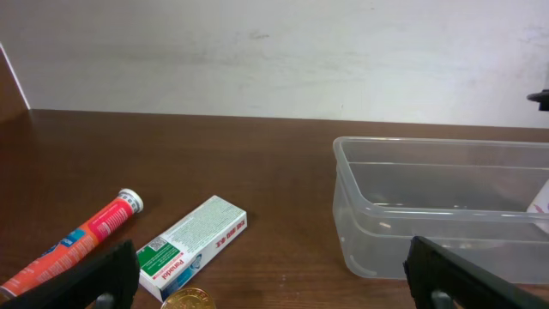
Q1. Suppose a toy car drives from the orange tube straight to the photo's right side. Does it have to cross the middle of the photo?
A1. yes

Q2. Would a sideways shift to the camera's left take the gripper toward or away from the orange tube?
A2. toward

